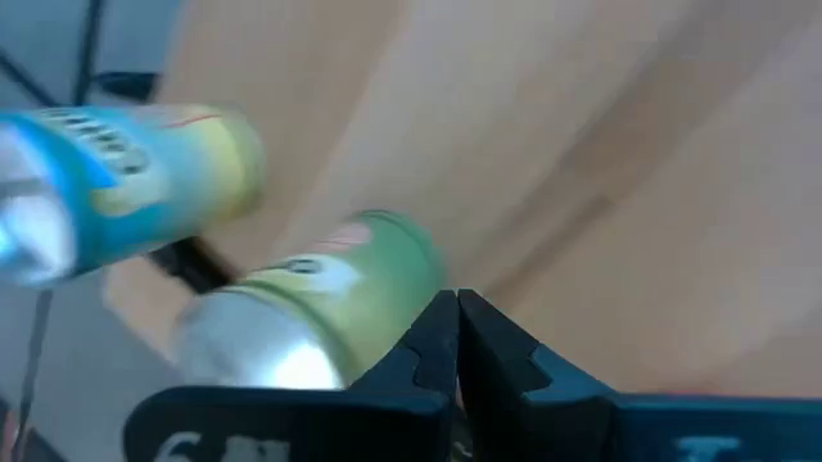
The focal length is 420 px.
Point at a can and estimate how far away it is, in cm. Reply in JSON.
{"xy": [123, 177], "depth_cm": 15.6}
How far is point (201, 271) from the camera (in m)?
0.311
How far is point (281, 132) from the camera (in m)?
0.218
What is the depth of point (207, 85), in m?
0.227
